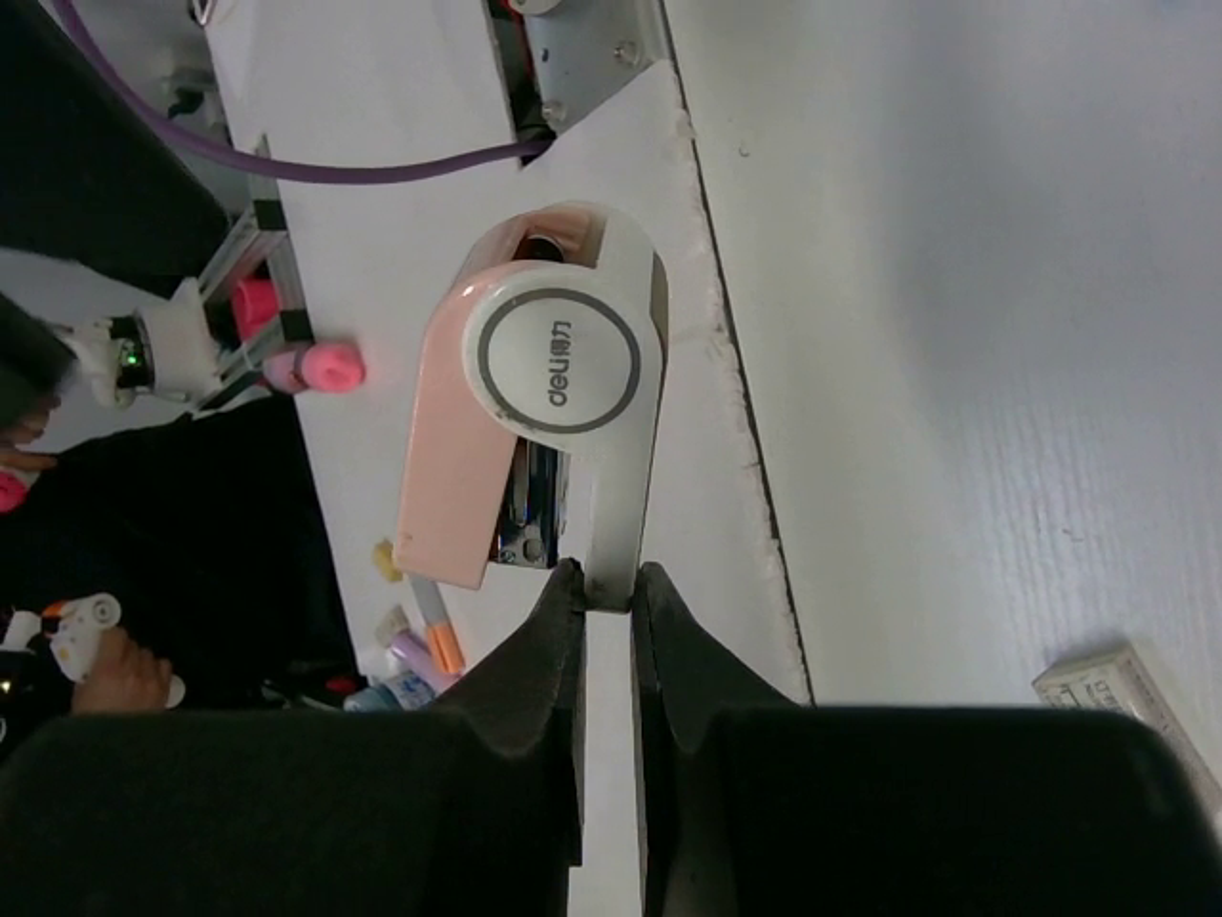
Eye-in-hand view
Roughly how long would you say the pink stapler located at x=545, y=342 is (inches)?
Roughly 2.2 in.

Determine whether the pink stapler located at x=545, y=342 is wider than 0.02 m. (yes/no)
yes

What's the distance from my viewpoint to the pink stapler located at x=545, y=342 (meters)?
Looks like 0.095 m.

